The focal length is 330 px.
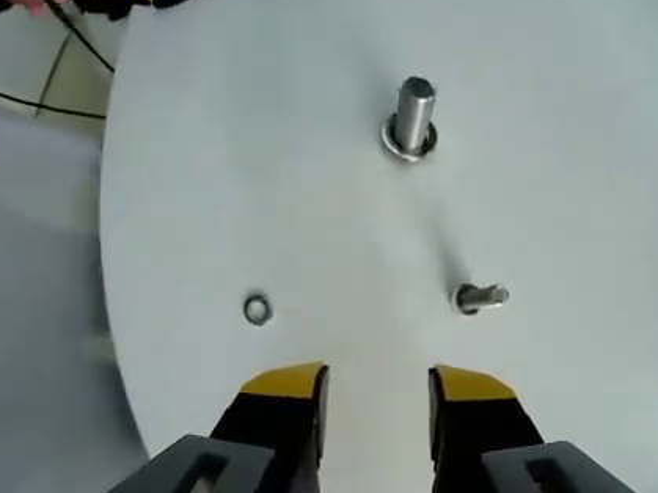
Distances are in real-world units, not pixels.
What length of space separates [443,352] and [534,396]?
73mm

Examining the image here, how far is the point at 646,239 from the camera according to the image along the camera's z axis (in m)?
0.177

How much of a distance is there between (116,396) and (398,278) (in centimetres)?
23.6

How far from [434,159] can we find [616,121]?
19.2cm

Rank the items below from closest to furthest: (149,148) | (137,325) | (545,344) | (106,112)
1. (545,344)
2. (137,325)
3. (149,148)
4. (106,112)

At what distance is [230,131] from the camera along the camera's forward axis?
0.765 ft

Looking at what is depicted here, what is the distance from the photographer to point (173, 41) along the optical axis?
0.269m

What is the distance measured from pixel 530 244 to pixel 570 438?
0.147 m

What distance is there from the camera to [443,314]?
0.189 meters

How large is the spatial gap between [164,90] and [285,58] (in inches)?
4.58

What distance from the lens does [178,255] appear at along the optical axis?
217 mm

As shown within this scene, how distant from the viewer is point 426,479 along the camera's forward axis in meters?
0.168

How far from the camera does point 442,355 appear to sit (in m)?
0.184

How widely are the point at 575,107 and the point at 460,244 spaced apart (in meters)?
0.170

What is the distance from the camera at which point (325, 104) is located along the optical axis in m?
0.229

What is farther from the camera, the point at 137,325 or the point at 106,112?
the point at 106,112

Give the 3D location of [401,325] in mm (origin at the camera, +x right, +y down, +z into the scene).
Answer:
(42, 48, 191)

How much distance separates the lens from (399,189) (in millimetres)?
209

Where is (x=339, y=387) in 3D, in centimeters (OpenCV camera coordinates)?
(0.5, 8.4, 18.8)

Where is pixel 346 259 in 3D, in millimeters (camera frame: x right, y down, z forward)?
(10, 8, 203)

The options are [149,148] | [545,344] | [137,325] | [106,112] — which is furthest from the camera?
[106,112]

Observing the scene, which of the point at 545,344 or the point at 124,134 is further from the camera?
the point at 124,134

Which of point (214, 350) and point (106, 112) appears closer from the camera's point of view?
point (214, 350)
